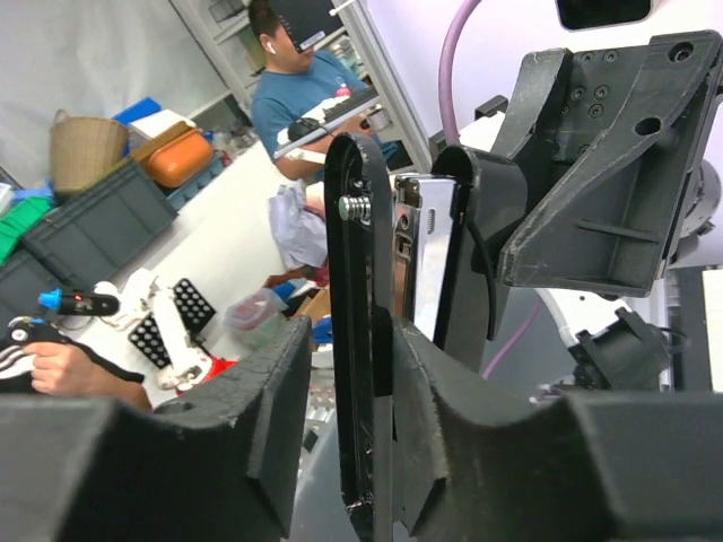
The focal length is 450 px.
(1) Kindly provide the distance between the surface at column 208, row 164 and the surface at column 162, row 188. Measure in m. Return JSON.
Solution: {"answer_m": 0.33}
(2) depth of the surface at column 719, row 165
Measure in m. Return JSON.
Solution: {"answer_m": 0.58}
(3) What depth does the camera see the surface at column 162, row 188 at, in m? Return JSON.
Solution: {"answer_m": 2.38}
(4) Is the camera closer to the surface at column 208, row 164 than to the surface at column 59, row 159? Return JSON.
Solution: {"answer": false}
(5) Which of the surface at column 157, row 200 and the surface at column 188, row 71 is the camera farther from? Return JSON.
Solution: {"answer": "surface at column 188, row 71"}
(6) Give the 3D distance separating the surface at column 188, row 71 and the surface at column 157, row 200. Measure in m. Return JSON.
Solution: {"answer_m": 1.10}
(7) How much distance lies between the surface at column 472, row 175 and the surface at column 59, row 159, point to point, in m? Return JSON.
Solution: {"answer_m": 2.42}
